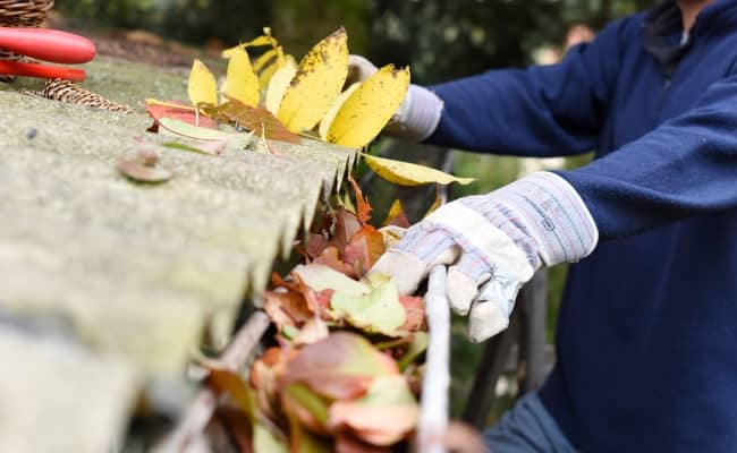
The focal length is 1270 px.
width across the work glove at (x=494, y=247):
0.13 metres
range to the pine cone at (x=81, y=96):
1.42 metres
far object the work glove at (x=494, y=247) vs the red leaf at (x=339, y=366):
The work glove
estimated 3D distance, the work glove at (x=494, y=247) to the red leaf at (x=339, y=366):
0.31 metres
